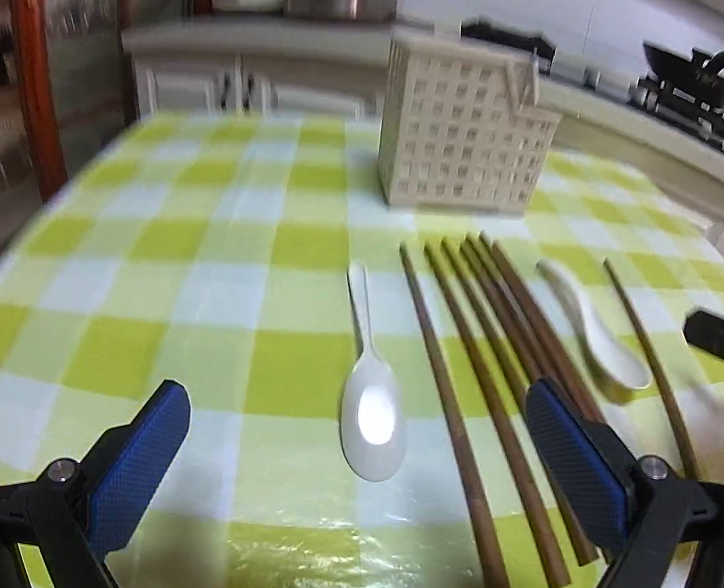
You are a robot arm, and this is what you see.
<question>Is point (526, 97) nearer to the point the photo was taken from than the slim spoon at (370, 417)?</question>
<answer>no</answer>
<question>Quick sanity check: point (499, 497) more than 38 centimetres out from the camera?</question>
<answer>no</answer>
